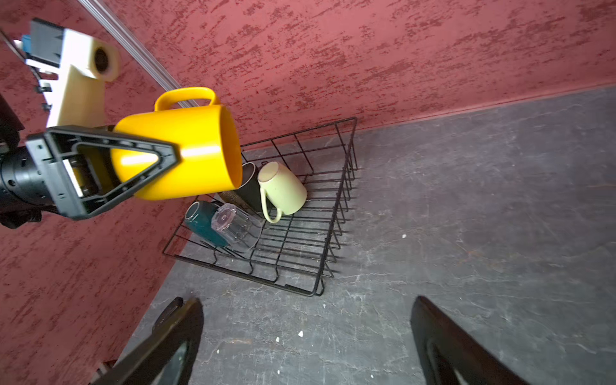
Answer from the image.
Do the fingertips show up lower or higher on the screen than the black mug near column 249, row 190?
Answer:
lower
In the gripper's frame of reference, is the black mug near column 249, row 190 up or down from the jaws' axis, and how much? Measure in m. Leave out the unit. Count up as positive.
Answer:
-0.144
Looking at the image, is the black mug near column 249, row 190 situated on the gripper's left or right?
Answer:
left
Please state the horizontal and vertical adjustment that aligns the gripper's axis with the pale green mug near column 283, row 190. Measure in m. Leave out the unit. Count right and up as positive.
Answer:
-0.049, -0.125
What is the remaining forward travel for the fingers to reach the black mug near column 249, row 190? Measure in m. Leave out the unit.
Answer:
0.393
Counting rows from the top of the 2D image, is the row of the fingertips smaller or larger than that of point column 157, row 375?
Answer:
smaller
